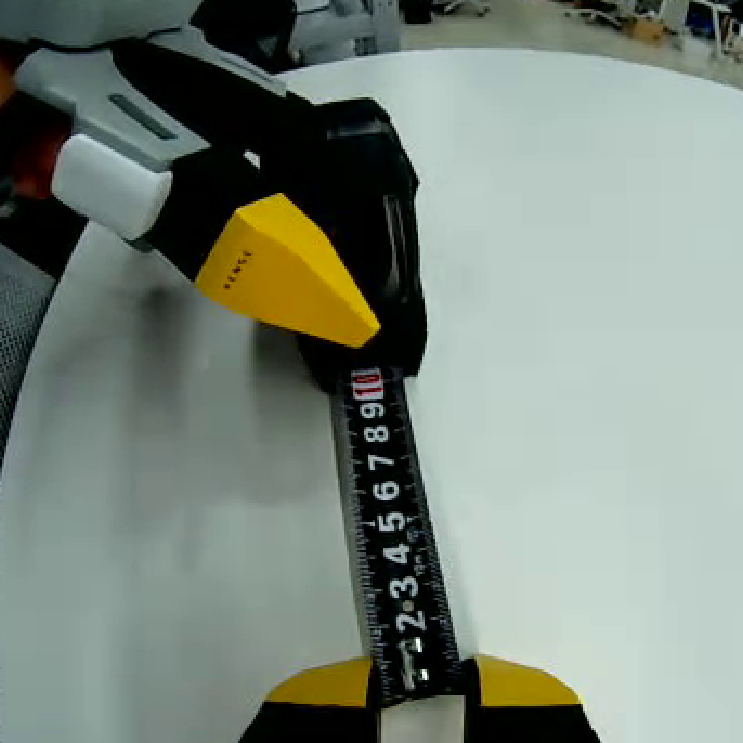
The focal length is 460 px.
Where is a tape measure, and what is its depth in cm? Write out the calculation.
Location: (401, 585)
Endpoints: (349, 543), (430, 526)
Apparent size = √((430 - 349)² + (543 - 526)²) = 83 px
True size ≈ 2.3 cm
Depth = focal length · true size / apparent size = 460 · 2.3 / 83 = 12.7 cm
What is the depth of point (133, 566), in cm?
14.1
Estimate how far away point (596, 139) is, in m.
0.247
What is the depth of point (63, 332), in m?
0.193
